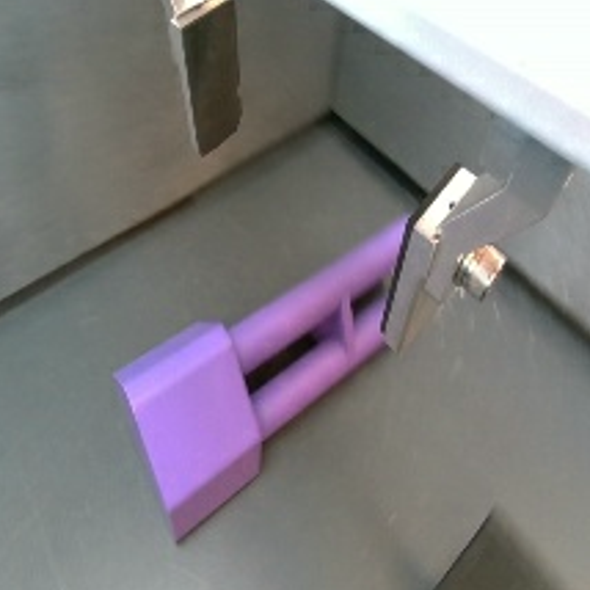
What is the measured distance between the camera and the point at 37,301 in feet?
0.742

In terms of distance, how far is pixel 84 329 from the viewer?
0.220 metres

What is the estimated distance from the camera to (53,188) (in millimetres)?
226

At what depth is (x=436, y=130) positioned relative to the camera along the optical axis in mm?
279

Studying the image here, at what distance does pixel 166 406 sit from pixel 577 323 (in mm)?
214

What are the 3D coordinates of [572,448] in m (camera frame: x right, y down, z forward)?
(0.130, 0.054, 0.206)

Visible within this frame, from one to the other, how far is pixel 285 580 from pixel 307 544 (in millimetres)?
14

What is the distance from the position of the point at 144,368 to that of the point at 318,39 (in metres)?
0.233

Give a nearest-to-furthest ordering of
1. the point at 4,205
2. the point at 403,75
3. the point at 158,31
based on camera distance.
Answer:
the point at 4,205
the point at 158,31
the point at 403,75

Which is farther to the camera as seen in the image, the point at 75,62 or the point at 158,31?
the point at 158,31

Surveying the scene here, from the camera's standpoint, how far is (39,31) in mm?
220

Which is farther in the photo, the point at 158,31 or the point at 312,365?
the point at 158,31

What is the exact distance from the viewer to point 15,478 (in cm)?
17.9

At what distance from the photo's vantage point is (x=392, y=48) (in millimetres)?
301

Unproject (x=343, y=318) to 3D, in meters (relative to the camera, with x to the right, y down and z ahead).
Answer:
(0.022, 0.008, 0.197)

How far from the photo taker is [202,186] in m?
0.271

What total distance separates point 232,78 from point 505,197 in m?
0.091

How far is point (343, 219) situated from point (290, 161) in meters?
0.054

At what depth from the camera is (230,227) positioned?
0.264 metres

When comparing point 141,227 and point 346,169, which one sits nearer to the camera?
point 141,227

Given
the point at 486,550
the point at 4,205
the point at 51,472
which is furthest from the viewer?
the point at 4,205

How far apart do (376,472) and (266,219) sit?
13.4 centimetres

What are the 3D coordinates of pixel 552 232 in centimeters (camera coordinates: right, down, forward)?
(14.2, -2.6, 24.1)
